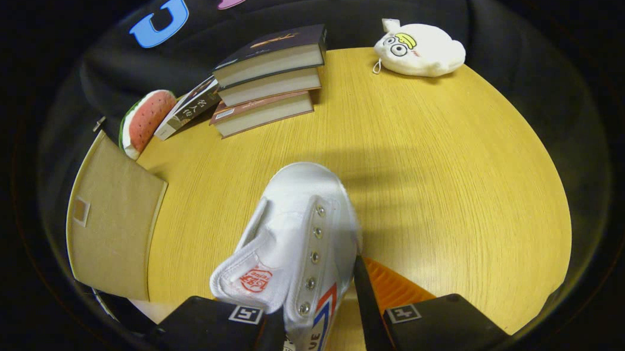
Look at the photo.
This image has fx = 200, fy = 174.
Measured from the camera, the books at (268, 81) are 0.26 metres away.
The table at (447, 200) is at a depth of 0.17 metres.
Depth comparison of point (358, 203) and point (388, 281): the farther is point (358, 203).
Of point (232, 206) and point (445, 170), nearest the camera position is point (445, 170).
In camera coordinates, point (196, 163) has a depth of 0.31 metres.
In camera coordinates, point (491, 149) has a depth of 0.19 metres.
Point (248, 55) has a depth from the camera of 0.23 metres.
